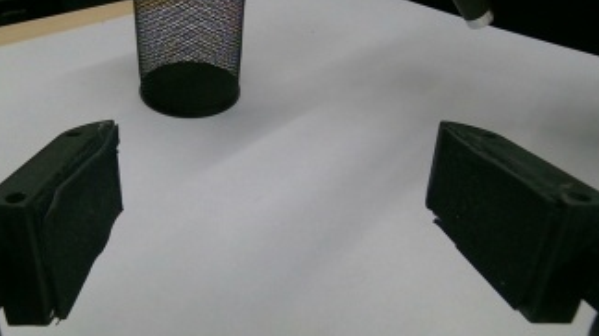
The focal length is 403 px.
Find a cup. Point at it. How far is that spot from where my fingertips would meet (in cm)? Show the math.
Where the fingertips would meet: at (284, 151), depth: about 11.2 cm
Cup: at (187, 34), depth: about 26.9 cm
Ahead = object depth - fingertip depth = 26.9 - 11.2 = 15.7 cm
Right of the fingertips: about -5.1 cm
Down from the fingertips: about -7.6 cm
Total distance = sqrt(ahead^2 + right^2 + down^2) = sqrt(15.7^2 + (-5.1)^2 + (-7.6)^2) = 18.2 cm
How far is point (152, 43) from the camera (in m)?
0.280
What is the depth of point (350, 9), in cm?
54.0
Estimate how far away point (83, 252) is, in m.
0.083
